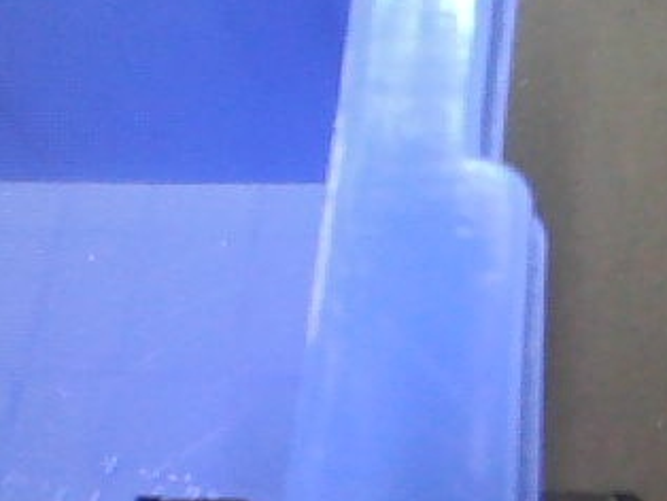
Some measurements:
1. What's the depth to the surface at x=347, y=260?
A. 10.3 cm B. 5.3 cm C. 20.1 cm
A. 10.3 cm
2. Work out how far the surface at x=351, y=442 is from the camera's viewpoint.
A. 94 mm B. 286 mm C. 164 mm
A. 94 mm
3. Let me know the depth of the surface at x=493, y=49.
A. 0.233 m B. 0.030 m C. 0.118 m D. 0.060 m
C. 0.118 m
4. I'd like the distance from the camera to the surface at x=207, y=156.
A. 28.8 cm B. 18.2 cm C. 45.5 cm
A. 28.8 cm
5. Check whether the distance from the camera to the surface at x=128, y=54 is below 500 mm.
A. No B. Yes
B. Yes
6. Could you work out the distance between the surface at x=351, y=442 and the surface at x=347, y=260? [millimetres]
19 mm
